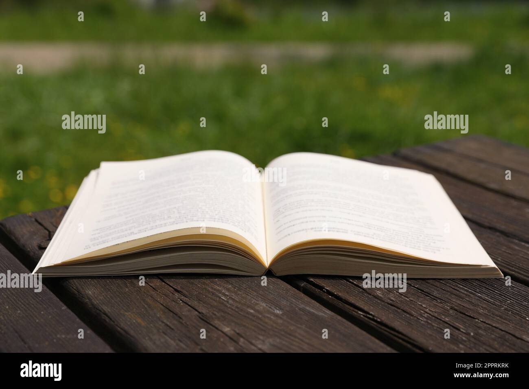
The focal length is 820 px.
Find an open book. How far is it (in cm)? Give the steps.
Location: (262, 220)
Endpoints: (62, 220), (465, 223)
Size in the image = sqrt((465 - 62)^2 + (223 - 220)^2) = 403 px
True size: about 26.5 cm
Depth = focal length * true size / size in the image = 820 * 26.5 / 403 = 53.9 cm
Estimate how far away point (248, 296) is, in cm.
49.3
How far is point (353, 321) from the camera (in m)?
0.478
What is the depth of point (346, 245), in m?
0.509
